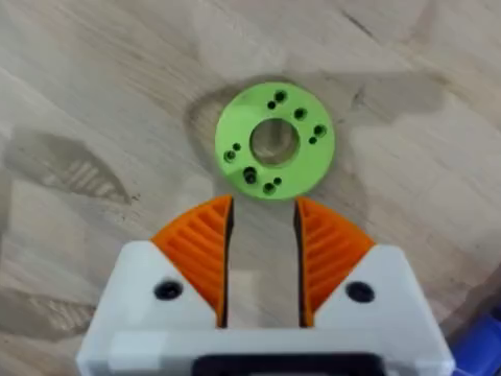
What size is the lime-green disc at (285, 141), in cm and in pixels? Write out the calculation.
Real span ≈ 8.7 cm
Opposite edges: (215, 141), (334, 141)
Apparent span = 334 − 215 = 119 px
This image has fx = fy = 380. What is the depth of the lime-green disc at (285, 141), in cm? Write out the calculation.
Distance = focal length × real span / apparent span = 380 × 8.7 / 119 = 27.8 cm
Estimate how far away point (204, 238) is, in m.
0.165
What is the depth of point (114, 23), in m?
0.281
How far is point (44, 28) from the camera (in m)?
0.283
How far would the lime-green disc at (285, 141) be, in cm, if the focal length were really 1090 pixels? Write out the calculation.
Distance = focal length × real span / apparent span = 1090 × 8.7 / 119 = 79.7 cm
